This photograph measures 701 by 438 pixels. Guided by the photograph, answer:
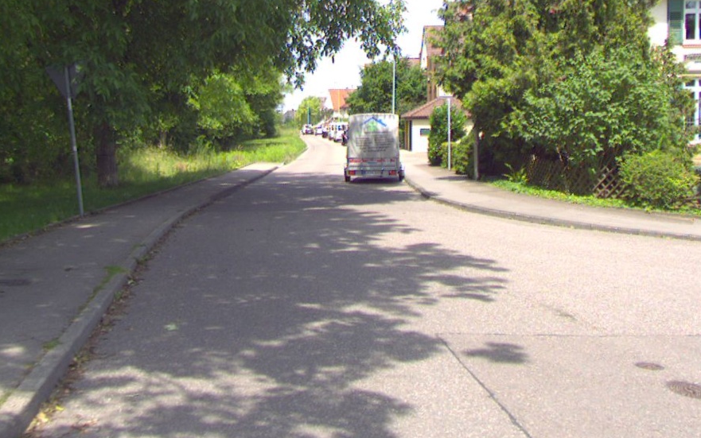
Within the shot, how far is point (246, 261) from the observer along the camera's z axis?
31.6 feet

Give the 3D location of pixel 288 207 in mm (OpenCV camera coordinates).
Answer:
(-1336, -243, 16748)

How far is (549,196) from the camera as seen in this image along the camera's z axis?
17.6 m

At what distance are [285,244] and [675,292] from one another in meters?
4.94

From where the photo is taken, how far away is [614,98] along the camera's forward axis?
17489 millimetres

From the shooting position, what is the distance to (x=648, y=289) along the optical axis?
29.3 ft

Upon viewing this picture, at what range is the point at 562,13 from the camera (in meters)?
20.0

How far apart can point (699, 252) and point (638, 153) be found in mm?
4554

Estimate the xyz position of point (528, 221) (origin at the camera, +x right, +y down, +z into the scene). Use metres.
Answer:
(3.25, 0.02, 15.19)

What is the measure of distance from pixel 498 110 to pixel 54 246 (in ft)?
43.9

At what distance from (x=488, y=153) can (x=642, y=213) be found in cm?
861

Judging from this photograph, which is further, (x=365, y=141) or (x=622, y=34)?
(x=365, y=141)

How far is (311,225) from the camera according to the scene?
1366 centimetres

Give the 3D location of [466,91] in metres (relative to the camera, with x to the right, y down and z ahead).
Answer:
(3.18, -3.42, 22.26)

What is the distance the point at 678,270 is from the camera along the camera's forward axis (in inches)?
421

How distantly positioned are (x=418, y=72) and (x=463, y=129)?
135 feet

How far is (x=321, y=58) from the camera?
49.6 feet

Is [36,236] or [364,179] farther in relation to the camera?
[364,179]

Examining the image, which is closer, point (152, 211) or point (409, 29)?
point (152, 211)

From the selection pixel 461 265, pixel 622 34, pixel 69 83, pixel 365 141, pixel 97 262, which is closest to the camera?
pixel 97 262

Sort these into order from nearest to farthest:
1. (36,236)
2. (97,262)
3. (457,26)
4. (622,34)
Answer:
1. (97,262)
2. (36,236)
3. (622,34)
4. (457,26)

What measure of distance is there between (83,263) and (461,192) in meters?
11.7

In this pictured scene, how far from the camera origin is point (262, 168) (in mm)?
33947
